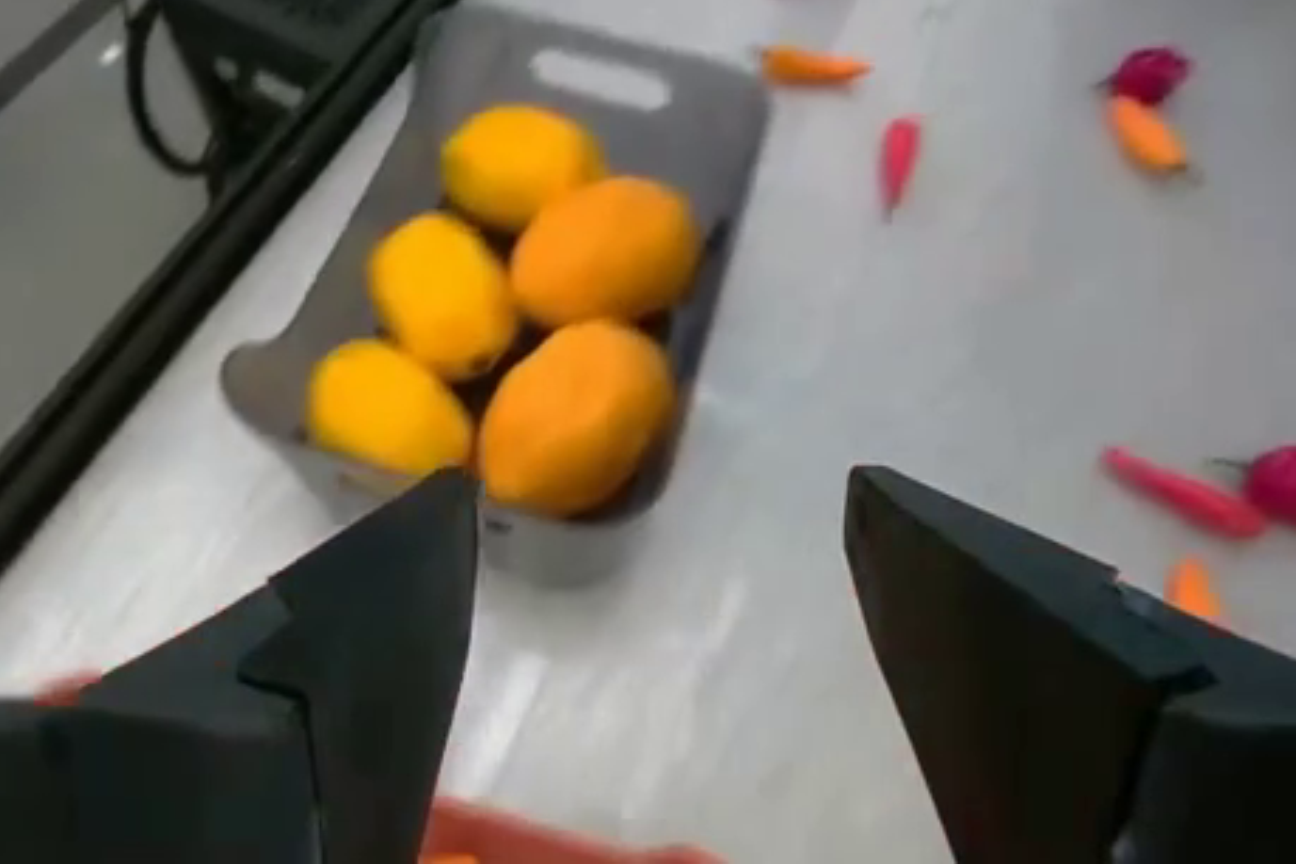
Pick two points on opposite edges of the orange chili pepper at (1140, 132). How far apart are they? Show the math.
True span ≈ 4.9 cm
Edges: (1110, 102), (1182, 174)
Span in pixels = √((1182 - 1110)² + (174 - 102)²) = 102 px
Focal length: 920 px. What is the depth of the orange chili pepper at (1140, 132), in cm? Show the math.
Depth = focal length × true span / span in pixels = 920 × 4.9 / 102 = 44.2 cm
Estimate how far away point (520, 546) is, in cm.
28.9
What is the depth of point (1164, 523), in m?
0.344
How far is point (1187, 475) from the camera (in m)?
0.355
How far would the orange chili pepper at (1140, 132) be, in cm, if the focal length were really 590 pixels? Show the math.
Depth = focal length × true span / span in pixels = 590 × 4.9 / 102 = 28.3 cm
